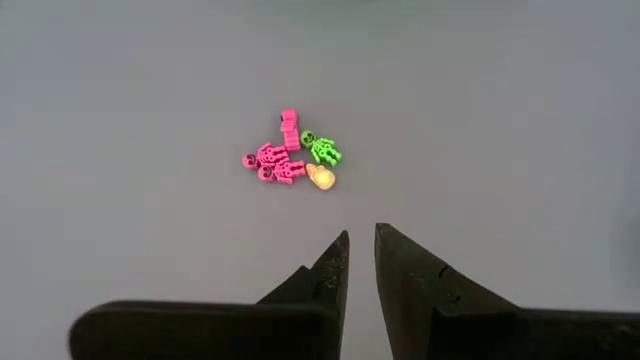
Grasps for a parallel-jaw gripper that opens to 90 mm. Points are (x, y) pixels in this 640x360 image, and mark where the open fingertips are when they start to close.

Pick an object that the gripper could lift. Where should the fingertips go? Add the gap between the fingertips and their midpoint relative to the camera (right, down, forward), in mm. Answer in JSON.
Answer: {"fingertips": [[238, 182], [347, 141]], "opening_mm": 90, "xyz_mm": [-23, -16, 251]}

